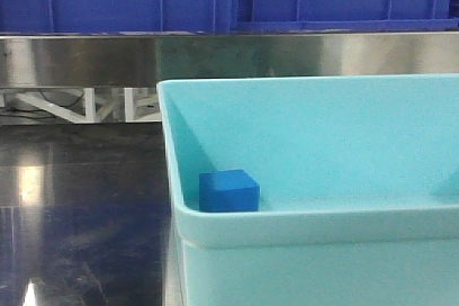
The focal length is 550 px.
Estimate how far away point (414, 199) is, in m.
0.461
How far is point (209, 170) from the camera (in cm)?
44.6
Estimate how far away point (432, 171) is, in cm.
46.0
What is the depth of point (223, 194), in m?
0.389
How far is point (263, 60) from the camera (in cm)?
64.8
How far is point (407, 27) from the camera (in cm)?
82.1
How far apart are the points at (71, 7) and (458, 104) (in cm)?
47.3
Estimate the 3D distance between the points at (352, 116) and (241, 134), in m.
0.089
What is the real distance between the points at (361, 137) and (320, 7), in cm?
44.8
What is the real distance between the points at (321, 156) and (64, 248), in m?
0.213
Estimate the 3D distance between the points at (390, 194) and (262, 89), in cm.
14.1
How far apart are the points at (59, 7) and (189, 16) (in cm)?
16.4
